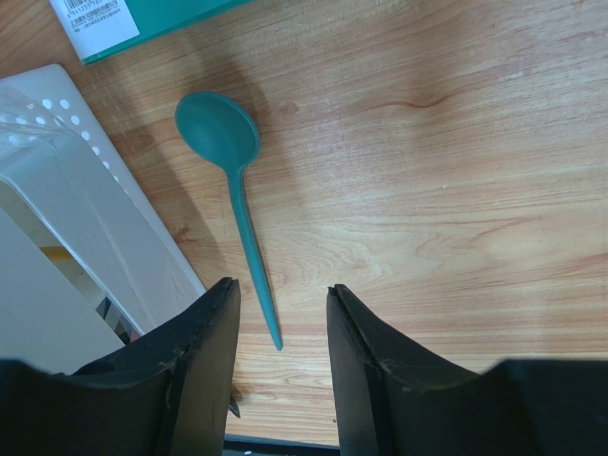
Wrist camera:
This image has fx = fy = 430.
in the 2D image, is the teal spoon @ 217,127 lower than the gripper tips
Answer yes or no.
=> no
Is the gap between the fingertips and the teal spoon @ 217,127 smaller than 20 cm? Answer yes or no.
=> yes
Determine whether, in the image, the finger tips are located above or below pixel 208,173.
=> below
